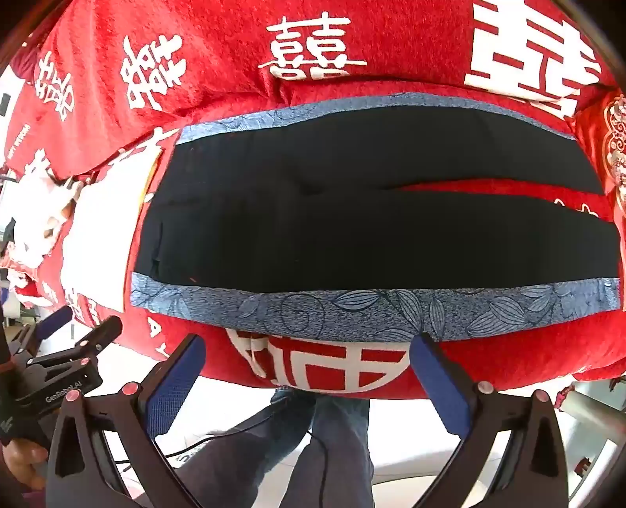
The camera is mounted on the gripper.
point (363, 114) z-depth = 31.8 cm
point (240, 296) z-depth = 27.9 cm
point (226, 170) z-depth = 34.4 cm
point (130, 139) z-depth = 44.6 cm
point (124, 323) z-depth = 35.5 cm
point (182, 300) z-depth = 29.4 cm
